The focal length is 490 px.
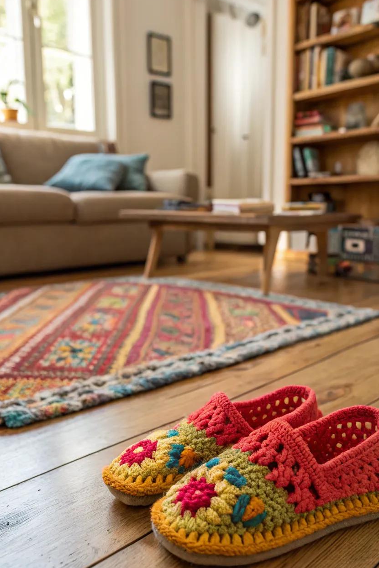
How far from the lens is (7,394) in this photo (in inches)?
38.3

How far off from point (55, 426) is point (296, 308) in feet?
3.52

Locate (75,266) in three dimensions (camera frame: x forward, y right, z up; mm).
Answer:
(2682, -614, 95)

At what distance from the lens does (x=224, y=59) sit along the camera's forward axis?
13.9 ft

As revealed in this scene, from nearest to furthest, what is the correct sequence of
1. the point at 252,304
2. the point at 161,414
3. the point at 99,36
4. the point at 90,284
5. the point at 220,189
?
the point at 161,414
the point at 252,304
the point at 90,284
the point at 99,36
the point at 220,189

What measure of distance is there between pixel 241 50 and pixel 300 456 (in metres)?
4.33

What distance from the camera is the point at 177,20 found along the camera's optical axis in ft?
13.2

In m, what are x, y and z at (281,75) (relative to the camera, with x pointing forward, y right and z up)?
(3.33, 0.63, 1.43)

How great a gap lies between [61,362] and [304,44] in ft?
8.88

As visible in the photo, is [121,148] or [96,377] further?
[121,148]

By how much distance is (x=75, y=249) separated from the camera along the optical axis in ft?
8.61

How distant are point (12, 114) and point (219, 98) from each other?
6.21 ft

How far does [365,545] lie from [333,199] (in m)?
2.85

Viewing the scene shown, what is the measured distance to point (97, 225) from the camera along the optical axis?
2.69m

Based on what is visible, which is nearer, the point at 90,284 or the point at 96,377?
the point at 96,377

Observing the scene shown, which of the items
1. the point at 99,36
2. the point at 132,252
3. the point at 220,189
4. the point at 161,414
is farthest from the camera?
the point at 220,189

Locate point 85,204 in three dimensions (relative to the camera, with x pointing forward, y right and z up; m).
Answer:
(2.59, -0.54, 0.42)

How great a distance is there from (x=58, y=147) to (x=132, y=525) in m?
2.93

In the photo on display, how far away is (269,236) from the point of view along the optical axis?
1864 millimetres

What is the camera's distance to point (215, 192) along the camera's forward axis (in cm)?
445

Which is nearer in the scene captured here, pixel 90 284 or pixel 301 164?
pixel 90 284

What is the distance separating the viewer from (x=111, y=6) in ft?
11.8

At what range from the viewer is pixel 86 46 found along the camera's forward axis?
3.66 meters
